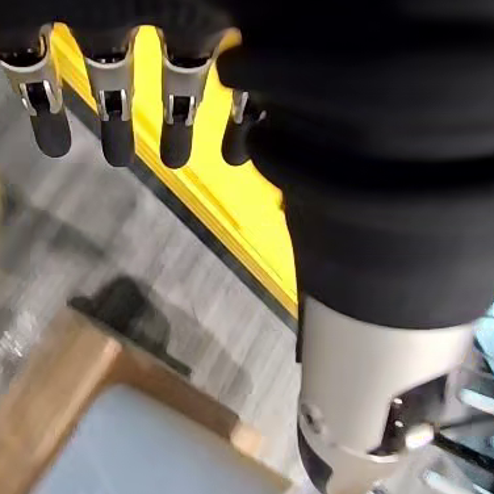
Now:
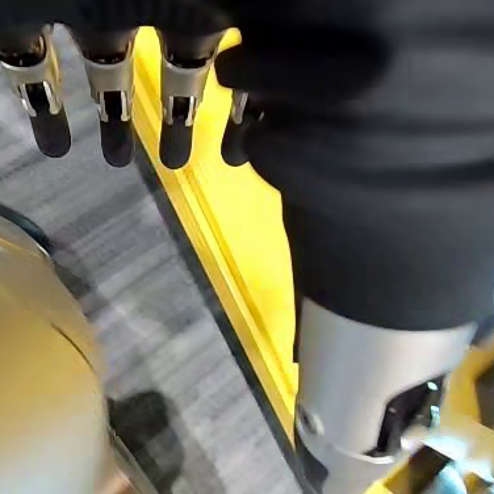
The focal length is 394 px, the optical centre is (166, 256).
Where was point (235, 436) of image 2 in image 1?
[206, 289]
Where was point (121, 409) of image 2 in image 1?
[99, 303]
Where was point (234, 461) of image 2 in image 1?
[212, 310]
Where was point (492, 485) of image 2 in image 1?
hidden
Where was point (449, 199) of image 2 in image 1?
on the gripper
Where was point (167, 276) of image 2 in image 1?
[94, 166]
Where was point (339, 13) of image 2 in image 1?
on the gripper
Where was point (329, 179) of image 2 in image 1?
on the gripper
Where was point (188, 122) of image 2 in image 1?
on the gripper
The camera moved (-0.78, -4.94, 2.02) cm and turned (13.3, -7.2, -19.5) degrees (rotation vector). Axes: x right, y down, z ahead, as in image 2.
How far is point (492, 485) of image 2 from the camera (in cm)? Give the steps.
Same point in image 1: hidden, so can't triangulate
Depth ~ 69.1 cm
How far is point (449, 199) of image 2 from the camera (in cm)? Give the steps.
Same point in image 1: it moves with the camera, so can't triangulate
Depth ~ 5.3 cm
